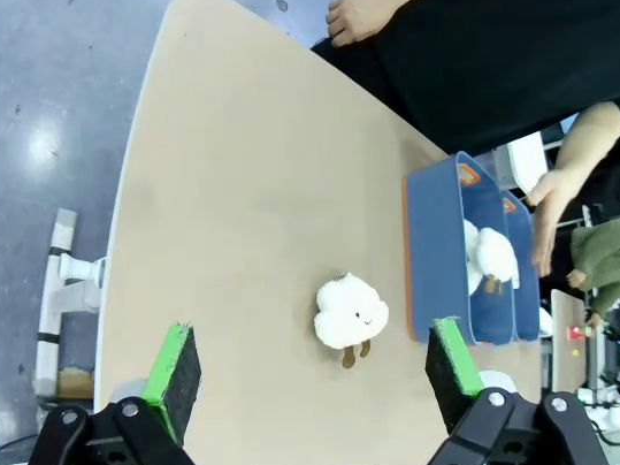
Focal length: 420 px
depth reading for the spot at (250, 221) - 0.386 meters.
direct distance the spot at (452, 353)–the spot at (250, 221) - 0.288 meters.
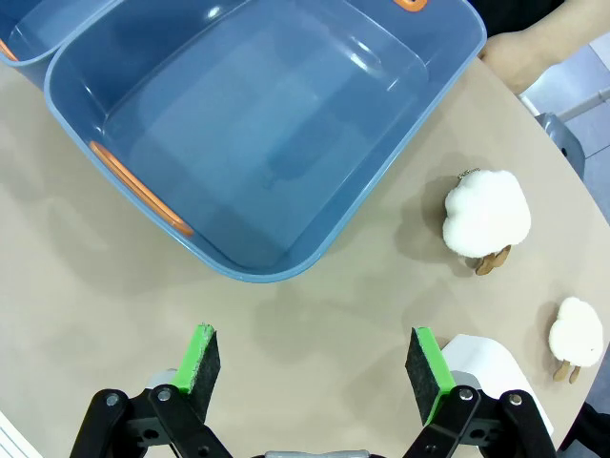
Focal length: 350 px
depth reading for the spot at (197, 361) - 0.119 meters.
direct distance the spot at (104, 228)–the spot at (45, 18) - 0.266 meters.
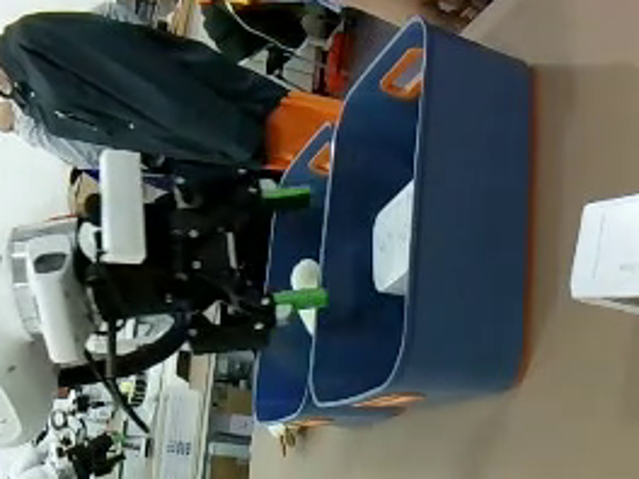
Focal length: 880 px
depth reading for the spot at (262, 156) - 2.456 meters.
direct distance the spot at (357, 209)–the spot at (100, 327) - 0.269 meters.
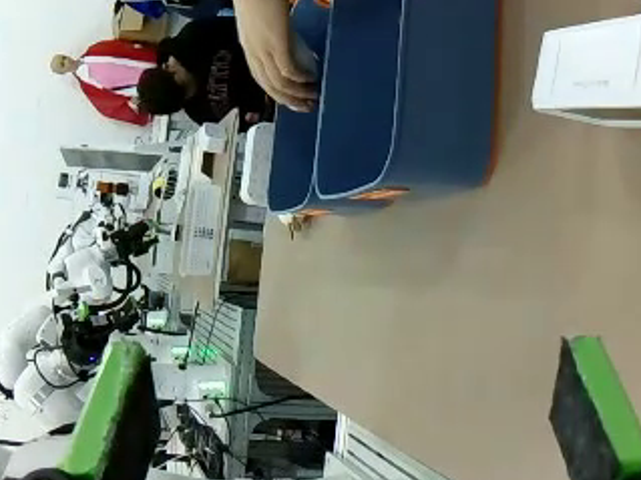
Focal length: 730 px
depth reading for the spot at (621, 356) - 0.420 meters.
direct distance the spot at (43, 1)–the spot at (447, 362) - 5.552 meters.
